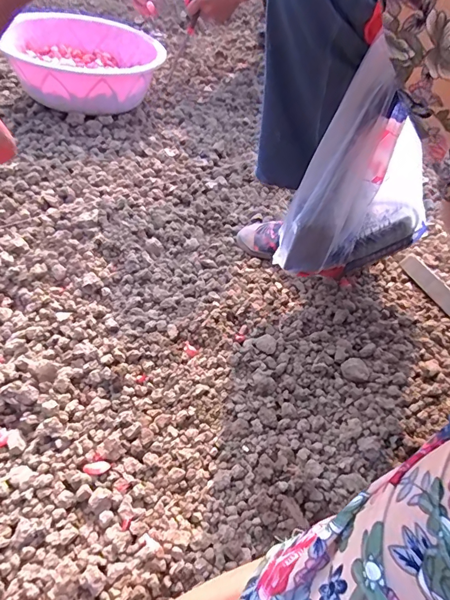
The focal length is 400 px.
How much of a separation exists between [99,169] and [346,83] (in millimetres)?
532

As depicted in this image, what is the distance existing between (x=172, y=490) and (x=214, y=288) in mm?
286

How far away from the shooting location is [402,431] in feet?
1.585

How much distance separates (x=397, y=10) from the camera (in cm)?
22.1

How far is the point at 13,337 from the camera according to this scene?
1.719 ft

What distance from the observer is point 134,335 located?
0.537m

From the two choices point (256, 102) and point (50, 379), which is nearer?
point (50, 379)

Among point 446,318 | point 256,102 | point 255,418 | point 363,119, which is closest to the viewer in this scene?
point 363,119

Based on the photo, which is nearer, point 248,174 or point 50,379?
point 50,379

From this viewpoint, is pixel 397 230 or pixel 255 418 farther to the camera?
pixel 397 230

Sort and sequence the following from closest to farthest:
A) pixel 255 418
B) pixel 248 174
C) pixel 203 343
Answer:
1. pixel 255 418
2. pixel 203 343
3. pixel 248 174

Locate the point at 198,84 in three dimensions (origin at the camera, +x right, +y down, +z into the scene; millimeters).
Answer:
(-74, -613, 1145)

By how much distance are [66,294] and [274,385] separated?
324 millimetres

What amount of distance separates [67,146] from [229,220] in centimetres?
39.1

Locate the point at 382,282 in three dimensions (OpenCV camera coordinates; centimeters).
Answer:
(26.2, -2.9, 66.8)

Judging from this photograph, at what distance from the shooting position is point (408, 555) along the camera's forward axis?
5.96 inches

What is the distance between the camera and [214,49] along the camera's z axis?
134.9 centimetres

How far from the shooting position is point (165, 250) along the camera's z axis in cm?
66.4

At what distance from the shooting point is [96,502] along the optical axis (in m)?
0.400

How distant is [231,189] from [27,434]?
55.9 centimetres

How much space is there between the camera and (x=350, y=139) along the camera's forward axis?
1.418 feet

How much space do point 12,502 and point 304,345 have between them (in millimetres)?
382

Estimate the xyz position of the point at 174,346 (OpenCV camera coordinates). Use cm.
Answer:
(-6.6, 6.0, 52.7)
